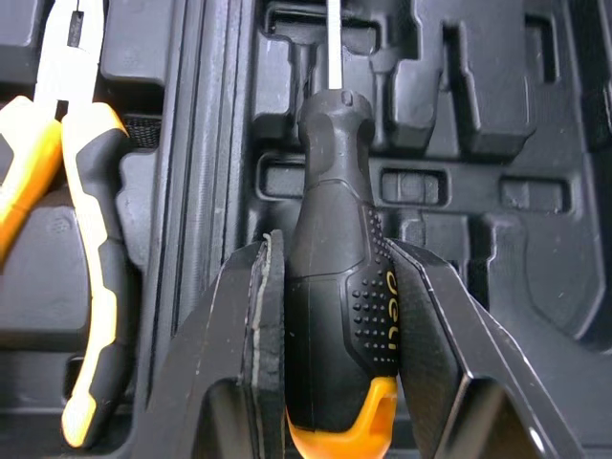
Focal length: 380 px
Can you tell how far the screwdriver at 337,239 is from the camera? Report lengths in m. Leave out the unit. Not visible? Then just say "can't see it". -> 0.08
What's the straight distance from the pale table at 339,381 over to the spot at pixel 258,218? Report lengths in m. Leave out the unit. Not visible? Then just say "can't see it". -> can't see it
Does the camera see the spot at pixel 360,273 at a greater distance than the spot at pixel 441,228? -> No
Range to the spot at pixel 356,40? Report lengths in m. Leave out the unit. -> 0.15
